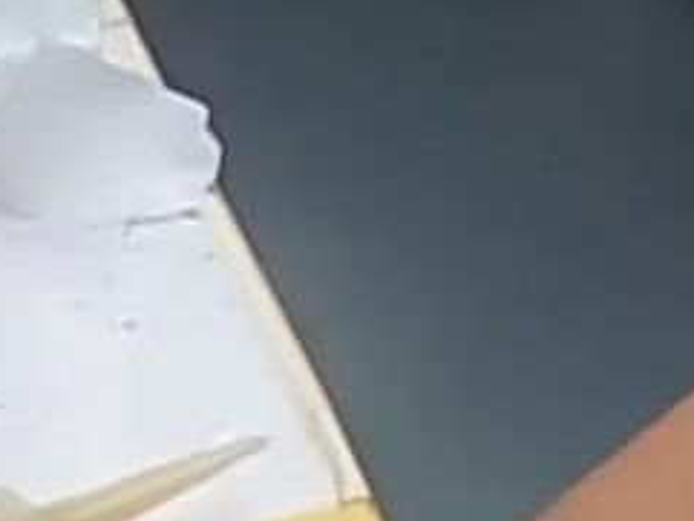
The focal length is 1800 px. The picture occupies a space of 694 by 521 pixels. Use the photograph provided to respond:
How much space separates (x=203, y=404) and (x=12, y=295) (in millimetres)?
71

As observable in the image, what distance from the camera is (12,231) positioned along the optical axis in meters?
0.58

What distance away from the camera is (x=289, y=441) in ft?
1.59

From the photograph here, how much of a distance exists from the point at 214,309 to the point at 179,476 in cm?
12.2

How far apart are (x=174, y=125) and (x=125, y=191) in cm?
3.4

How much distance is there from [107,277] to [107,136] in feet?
0.21

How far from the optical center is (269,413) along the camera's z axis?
505 mm

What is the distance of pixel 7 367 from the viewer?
516mm

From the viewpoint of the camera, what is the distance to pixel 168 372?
0.52 m

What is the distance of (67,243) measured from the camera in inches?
22.25

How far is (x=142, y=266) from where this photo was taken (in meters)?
0.56

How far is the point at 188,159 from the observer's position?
60.2 cm

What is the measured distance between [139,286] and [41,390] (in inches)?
2.01

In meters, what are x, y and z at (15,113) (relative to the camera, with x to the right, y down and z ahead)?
(-0.111, -0.049, 0.598)

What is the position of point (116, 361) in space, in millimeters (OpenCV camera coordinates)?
(-67, 30, 523)

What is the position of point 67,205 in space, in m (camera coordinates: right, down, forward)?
(-0.092, -0.018, 0.587)

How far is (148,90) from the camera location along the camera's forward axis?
0.61 m

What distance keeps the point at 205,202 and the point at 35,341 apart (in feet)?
0.28
